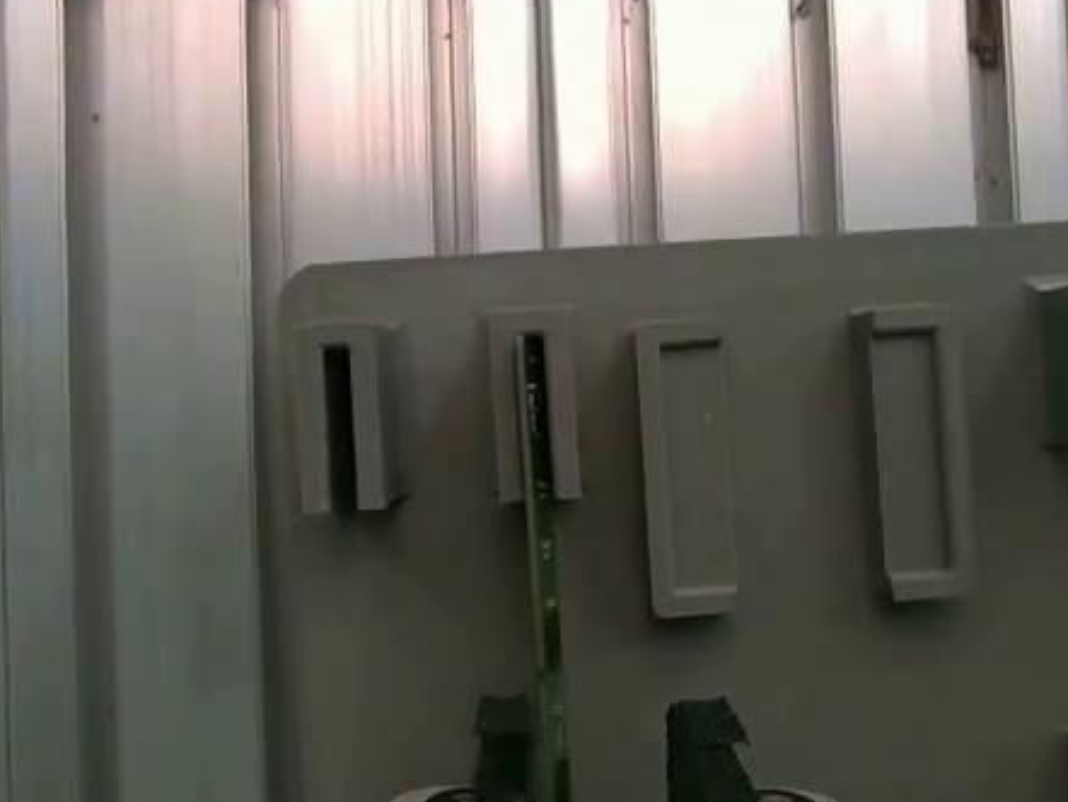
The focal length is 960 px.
Is the 0.031 m finger gap wide enough to fit the grey holder block located at (912,397)? yes
Should the grey holder block located at (912,397) be slid right or left to be centred horizontally, assuming the camera doesn't move? left
When the grey holder block located at (912,397) is moved to the grey holder tray located at (858,518), is the motion up or down in the image? down
Should the grey holder tray located at (858,518) be slid right or left to be centred horizontally, assuming the camera doesn't move? left
